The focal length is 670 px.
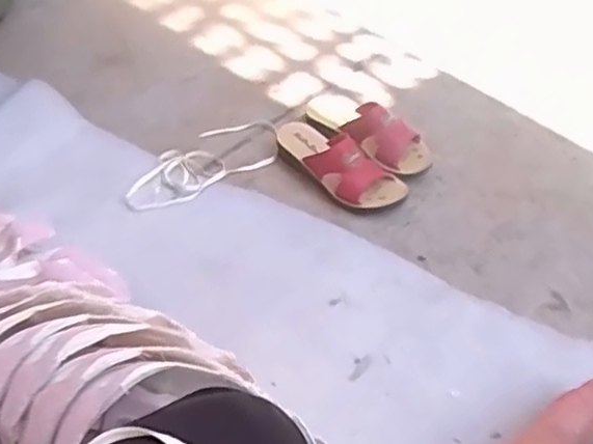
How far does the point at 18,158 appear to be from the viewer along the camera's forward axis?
1039 millimetres

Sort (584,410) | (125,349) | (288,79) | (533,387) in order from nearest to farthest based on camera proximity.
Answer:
1. (125,349)
2. (584,410)
3. (533,387)
4. (288,79)

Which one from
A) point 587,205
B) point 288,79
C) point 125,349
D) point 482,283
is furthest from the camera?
point 288,79

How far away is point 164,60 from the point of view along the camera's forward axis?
121.8 cm

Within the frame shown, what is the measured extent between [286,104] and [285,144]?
0.134 metres

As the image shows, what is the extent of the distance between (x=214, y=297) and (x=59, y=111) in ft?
1.473

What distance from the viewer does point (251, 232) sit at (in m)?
0.956

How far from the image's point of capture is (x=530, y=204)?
99.7 centimetres

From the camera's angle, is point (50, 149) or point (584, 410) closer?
point (584, 410)

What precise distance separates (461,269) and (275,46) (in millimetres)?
567

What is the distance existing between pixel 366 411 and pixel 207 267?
0.290m

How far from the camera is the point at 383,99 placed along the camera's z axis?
1.160 m

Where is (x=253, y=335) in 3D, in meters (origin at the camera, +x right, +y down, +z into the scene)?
(-0.054, 0.146, 0.859)

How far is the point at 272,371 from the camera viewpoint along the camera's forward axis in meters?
0.833

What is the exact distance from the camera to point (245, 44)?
124.6 cm

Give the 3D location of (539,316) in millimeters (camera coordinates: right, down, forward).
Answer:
(318, 124, 866)

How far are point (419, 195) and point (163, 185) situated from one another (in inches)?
15.26

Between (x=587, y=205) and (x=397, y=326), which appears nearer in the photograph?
(x=397, y=326)

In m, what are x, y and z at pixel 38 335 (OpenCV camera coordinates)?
(-0.216, 0.095, 0.568)

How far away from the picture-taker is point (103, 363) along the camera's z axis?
0.528 metres

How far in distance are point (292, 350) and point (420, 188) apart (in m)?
0.340

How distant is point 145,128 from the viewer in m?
1.102
